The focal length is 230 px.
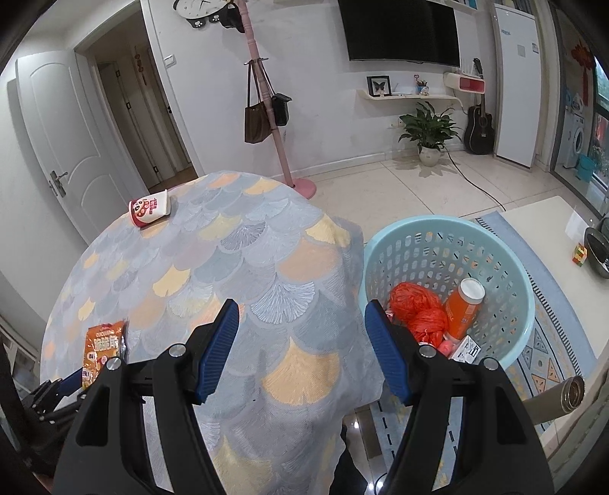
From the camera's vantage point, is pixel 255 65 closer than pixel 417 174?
Yes

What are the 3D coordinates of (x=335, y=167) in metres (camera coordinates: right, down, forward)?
(0.261, -0.664, 1.869)

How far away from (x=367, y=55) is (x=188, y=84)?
1.313 meters

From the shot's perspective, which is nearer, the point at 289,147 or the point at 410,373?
the point at 410,373

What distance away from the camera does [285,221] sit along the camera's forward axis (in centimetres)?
26.1

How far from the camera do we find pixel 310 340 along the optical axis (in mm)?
164

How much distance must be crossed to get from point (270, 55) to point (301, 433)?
6.020 ft

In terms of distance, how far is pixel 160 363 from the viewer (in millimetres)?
62

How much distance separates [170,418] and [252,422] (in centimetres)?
11.2

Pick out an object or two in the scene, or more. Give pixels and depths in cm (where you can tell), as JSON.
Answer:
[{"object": "low white table", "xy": [548, 244]}, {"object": "potted plant", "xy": [428, 130], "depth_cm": 145.7}, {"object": "orange bottle", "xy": [464, 308], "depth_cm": 31.6}, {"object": "light blue basket", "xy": [411, 229], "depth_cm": 35.2}, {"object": "small white box", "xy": [466, 348], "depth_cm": 28.4}]

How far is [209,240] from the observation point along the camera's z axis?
272 millimetres

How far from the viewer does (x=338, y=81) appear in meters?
1.403

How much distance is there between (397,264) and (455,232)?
0.120 meters

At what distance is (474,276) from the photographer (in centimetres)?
33.5

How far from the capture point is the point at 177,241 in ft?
0.948

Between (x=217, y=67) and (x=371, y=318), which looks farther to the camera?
(x=217, y=67)

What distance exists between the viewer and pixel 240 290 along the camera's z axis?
8.33 inches

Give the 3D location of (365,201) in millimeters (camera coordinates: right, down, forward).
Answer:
(408, -300, 1495)
